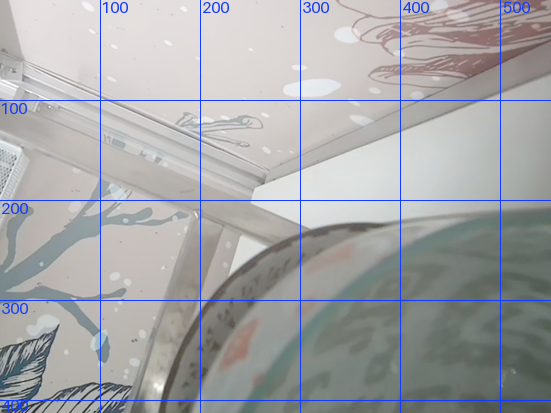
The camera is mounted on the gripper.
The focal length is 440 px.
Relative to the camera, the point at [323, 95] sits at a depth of 43.6 cm.
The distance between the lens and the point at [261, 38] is 38.1 cm.
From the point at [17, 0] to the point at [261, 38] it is 27.8 cm.
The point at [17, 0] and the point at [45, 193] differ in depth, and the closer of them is the point at [17, 0].
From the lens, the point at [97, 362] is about 60.1 cm away.
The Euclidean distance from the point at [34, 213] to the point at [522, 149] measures 57.5 cm.
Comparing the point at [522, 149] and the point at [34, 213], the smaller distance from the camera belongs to the point at [522, 149].
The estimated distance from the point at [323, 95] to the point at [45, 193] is 41.6 cm.
